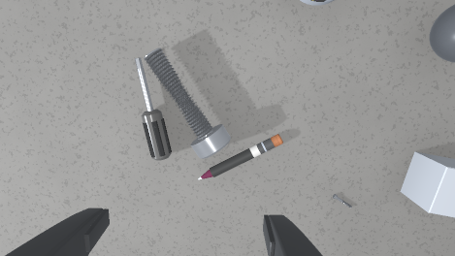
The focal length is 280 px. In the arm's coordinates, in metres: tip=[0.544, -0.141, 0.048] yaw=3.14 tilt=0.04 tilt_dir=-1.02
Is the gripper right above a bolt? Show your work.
Bolt: at (193, 114)
Where the gripper would land: (211, 135)
Offset right in the image ~ -0.019 m
Offset up in the image ~ 0.016 m
Image right, in the arm's axes = (cos(yaw), sin(yaw)) = (cos(3.14), sin(3.14)) = (-1.000, 0.002)
Image up, in the arm's axes = (-sin(yaw), cos(yaw)) = (-0.002, -1.000)
Move = offset right * image right + offset up * image up = -0.019 * (-1.000, 0.002) + 0.016 * (-0.002, -1.000) = (0.019, -0.016) m
Goal = tip + move = (0.544, -0.141) + (0.019, -0.016) = (0.563, -0.157) m
Distance to move = sqrt(0.019**2 + (-0.016)**2) = 0.025 m
Lined up (within 0.02 m)? 0.025 >= 0.02, so no
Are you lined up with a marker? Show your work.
Marker: at (243, 156)
Where the gripper would land: (211, 135)
Offset right in the image ~ 0.032 m
Offset up in the image ~ -0.028 m
Image right, in the arm's axes = (cos(yaw), sin(yaw)) = (cos(3.14), sin(3.14)) = (-1.000, 0.002)
Image up, in the arm's axes = (-sin(yaw), cos(yaw)) = (-0.002, -1.000)
Move = offset right * image right + offset up * image up = 0.032 * (-1.000, 0.002) + (-0.028) * (-0.002, -1.000) = (-0.032, 0.028) m
Goal = tip + move = (0.544, -0.141) + (-0.032, 0.028) = (0.512, -0.113) m
Distance to move = sqrt((-0.032)**2 + 0.028**2) = 0.043 m
Lined up (within 0.02 m)? 0.043 >= 0.02, so no
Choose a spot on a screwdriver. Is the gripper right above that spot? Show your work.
Screwdriver: at (153, 122)
Where the gripper would land: (211, 135)
Offset right in the image ~ -0.058 m
Offset up in the image ~ 0.007 m
Image right, in the arm's axes = (cos(yaw), sin(yaw)) = (cos(3.14), sin(3.14)) = (-1.000, 0.002)
Image up, in the arm's axes = (-sin(yaw), cos(yaw)) = (-0.002, -1.000)
Move = offset right * image right + offset up * image up = -0.058 * (-1.000, 0.002) + 0.007 * (-0.002, -1.000) = (0.058, -0.007) m
Goal = tip + move = (0.544, -0.141) + (0.058, -0.007) = (0.602, -0.148) m
Distance to move = sqrt(0.058**2 + (-0.007)**2) = 0.058 m
Lined up (within 0.02 m)? 0.058 >= 0.02, so no
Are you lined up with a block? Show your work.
Block: at (447, 186)
Where the gripper would land: (211, 135)
Offset right in the image ~ 0.215 m
Offset up in the image ~ -0.038 m
Image right, in the arm's axes = (cos(yaw), sin(yaw)) = (cos(3.14), sin(3.14)) = (-1.000, 0.002)
Image up, in the arm's axes = (-sin(yaw), cos(yaw)) = (-0.002, -1.000)
Move = offset right * image right + offset up * image up = 0.215 * (-1.000, 0.002) + (-0.038) * (-0.002, -1.000) = (-0.215, 0.038) m
Goal = tip + move = (0.544, -0.141) + (-0.215, 0.038) = (0.329, -0.103) m
Distance to move = sqrt((-0.215)**2 + 0.038**2) = 0.218 m
Lined up (within 0.02 m)? 0.218 >= 0.02, so no
